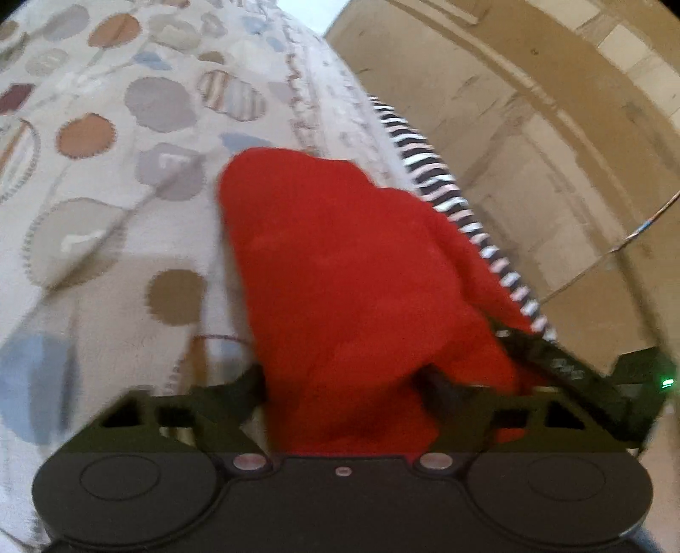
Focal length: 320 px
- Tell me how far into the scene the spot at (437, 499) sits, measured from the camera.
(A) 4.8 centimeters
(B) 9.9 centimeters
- (A) 4.8 centimeters
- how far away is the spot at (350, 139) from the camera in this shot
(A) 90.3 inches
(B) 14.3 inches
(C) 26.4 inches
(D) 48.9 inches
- (B) 14.3 inches
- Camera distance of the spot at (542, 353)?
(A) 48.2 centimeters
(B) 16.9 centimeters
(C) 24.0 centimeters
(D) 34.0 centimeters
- (B) 16.9 centimeters
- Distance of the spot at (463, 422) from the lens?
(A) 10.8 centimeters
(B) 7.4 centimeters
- (B) 7.4 centimeters
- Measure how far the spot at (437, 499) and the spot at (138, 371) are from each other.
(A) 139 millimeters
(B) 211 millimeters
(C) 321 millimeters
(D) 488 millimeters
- (A) 139 millimeters
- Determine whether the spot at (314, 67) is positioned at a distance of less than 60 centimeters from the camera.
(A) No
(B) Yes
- (B) Yes
